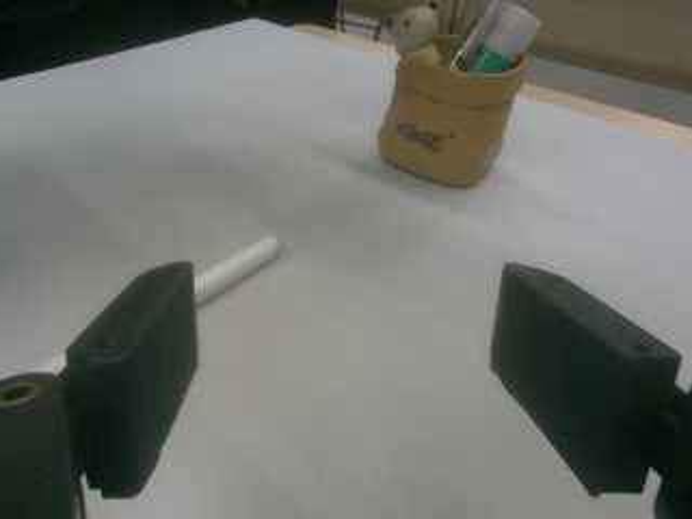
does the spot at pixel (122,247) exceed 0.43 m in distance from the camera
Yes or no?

no

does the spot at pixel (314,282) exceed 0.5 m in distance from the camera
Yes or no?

no

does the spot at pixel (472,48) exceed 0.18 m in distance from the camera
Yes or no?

yes

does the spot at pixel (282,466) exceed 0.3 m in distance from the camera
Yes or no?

no

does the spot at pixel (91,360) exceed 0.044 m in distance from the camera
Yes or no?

yes

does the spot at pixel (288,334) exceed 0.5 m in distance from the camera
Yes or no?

no

